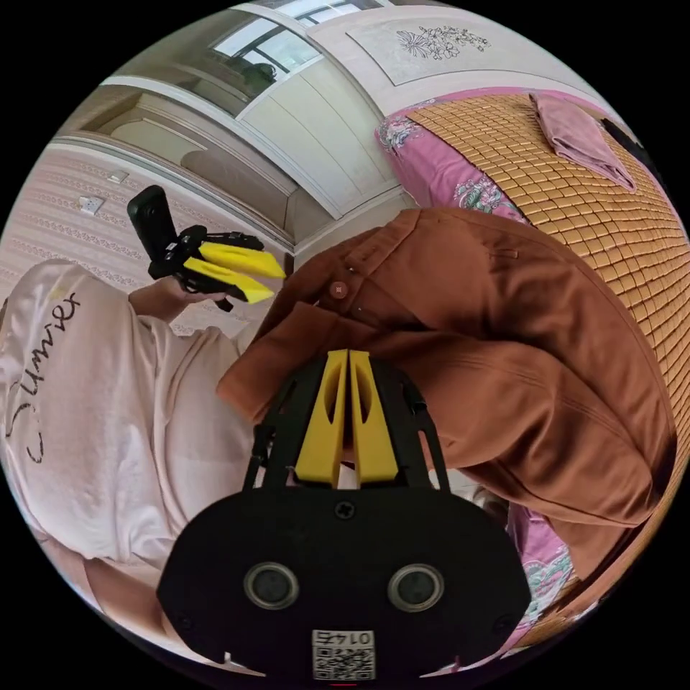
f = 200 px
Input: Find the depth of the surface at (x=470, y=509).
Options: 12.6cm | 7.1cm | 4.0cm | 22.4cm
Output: 4.0cm
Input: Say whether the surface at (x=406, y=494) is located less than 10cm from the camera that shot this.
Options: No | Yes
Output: Yes
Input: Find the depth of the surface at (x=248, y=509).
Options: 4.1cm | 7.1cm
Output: 4.1cm
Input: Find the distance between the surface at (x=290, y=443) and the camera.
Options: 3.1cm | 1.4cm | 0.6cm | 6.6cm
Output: 6.6cm
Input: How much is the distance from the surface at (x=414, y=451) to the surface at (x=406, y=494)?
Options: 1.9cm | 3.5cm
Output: 1.9cm
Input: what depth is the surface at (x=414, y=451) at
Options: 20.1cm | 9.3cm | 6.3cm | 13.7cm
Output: 6.3cm
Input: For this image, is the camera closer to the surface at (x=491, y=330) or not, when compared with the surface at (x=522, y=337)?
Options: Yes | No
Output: No
